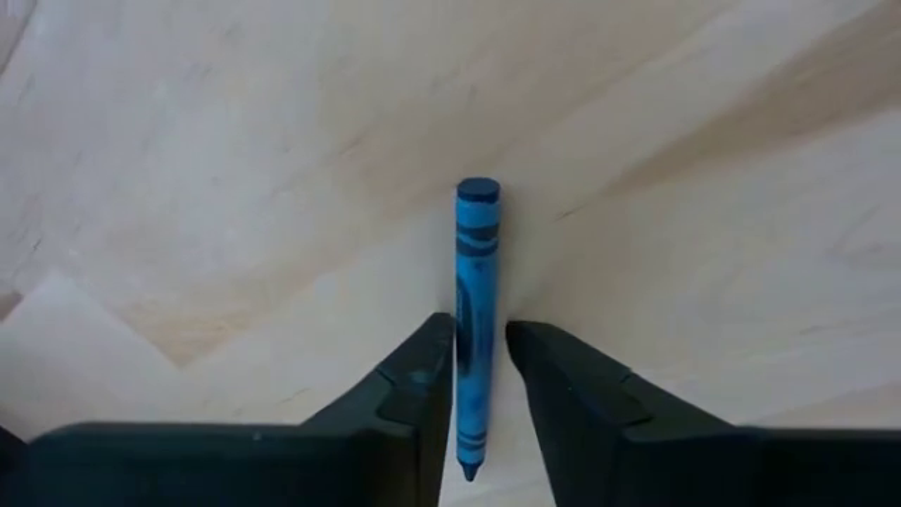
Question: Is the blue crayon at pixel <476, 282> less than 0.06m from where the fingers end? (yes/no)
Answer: Yes

